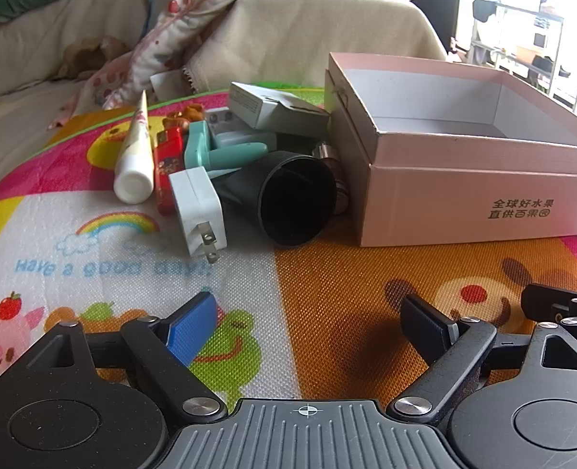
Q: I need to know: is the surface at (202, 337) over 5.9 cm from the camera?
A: yes
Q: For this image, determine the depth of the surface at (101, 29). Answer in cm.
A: It's 83.7 cm away.
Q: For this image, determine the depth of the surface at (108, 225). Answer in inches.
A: That's 8.2 in.
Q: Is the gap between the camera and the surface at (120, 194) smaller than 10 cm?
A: no
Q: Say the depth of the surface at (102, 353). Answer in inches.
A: It's 3.5 in away.
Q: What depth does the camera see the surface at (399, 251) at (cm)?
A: Looks like 19.3 cm.
